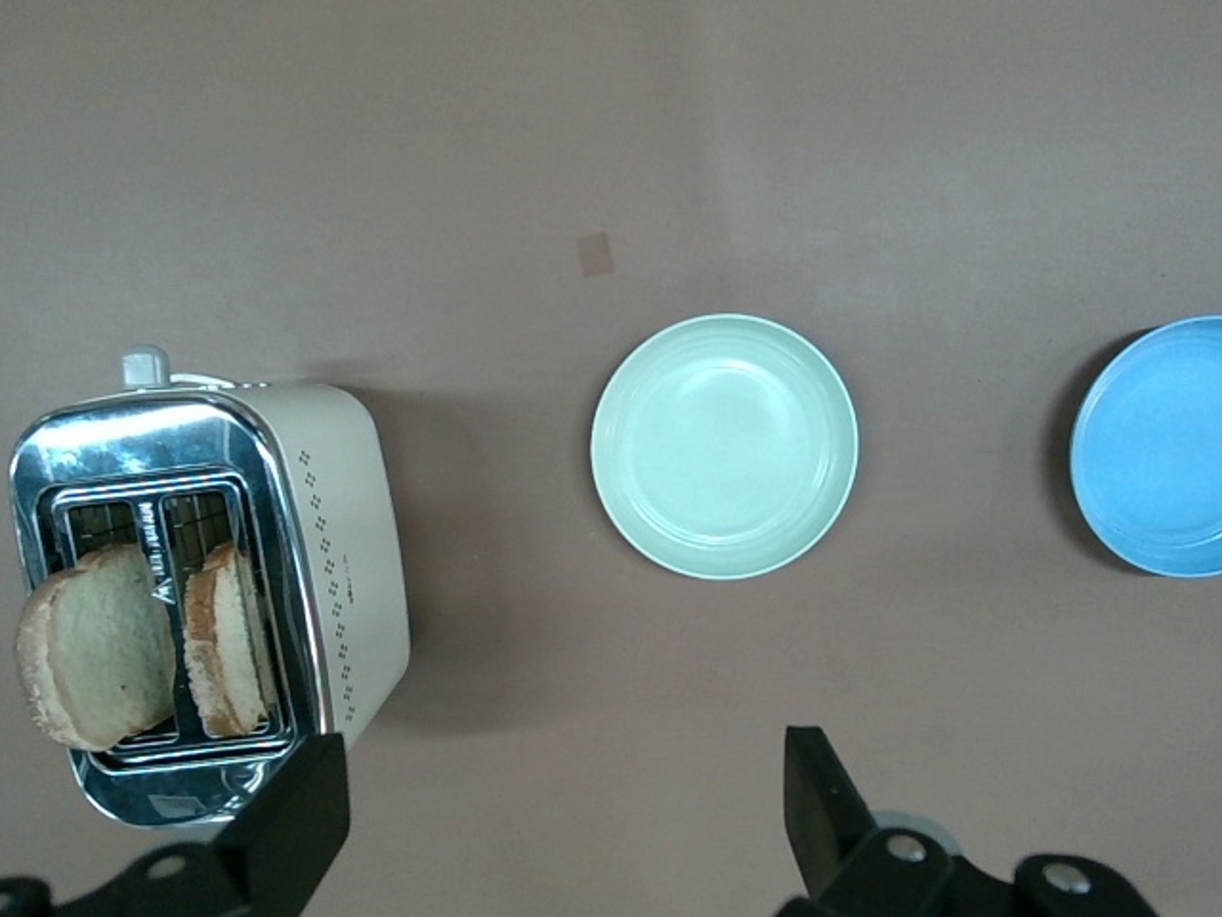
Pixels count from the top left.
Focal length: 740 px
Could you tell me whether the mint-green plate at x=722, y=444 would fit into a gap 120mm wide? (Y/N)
N.
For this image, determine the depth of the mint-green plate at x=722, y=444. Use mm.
I'd estimate 566mm.
